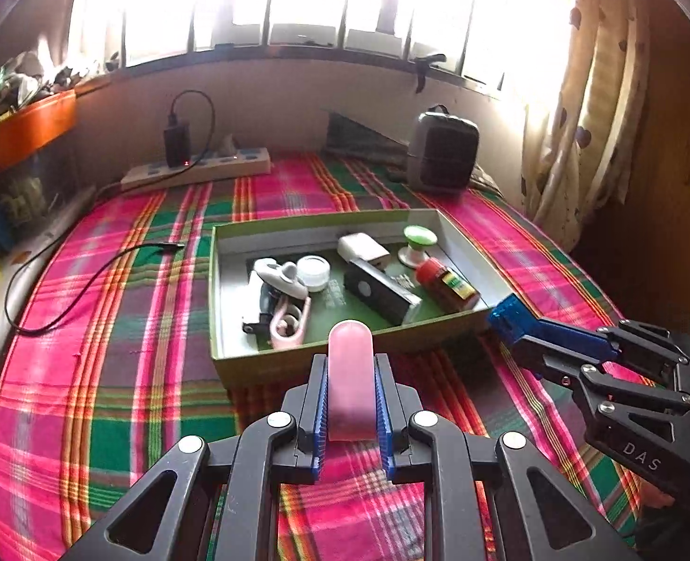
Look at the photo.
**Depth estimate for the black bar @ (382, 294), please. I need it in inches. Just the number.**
8.8

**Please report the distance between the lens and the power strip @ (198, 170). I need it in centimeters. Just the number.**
39.0

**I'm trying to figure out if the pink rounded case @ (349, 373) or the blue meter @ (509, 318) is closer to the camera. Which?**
pink rounded case

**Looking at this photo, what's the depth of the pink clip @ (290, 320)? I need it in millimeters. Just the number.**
202

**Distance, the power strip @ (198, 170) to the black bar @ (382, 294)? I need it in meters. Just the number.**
0.356

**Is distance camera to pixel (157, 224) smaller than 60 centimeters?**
Yes.

